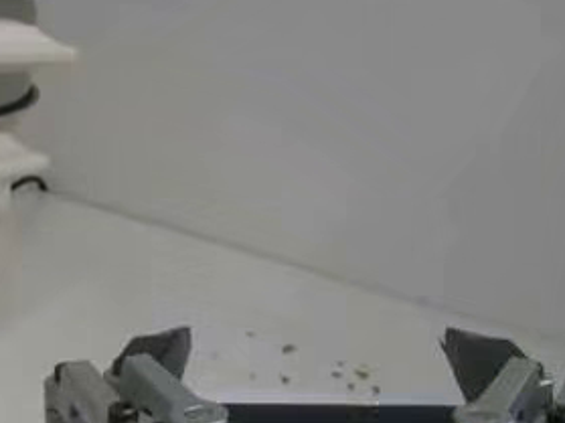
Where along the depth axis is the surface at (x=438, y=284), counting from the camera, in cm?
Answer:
The camera is 60.5 cm from the surface at (x=438, y=284).
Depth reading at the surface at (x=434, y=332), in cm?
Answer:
The surface at (x=434, y=332) sits about 55.7 cm away.
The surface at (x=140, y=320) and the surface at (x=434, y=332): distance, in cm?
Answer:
I get 24.2 cm.
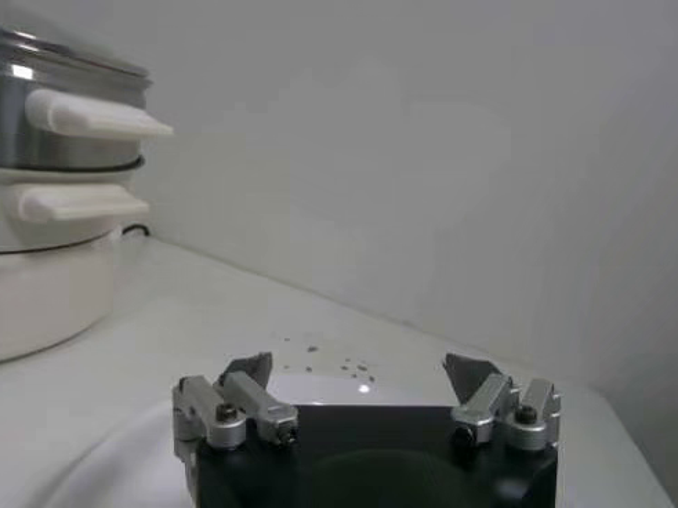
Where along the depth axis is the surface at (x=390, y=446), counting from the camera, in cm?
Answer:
The camera is 14.0 cm from the surface at (x=390, y=446).
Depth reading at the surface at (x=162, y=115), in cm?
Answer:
The surface at (x=162, y=115) sits about 64.0 cm away.
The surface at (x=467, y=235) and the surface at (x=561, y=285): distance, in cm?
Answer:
I get 12.8 cm.
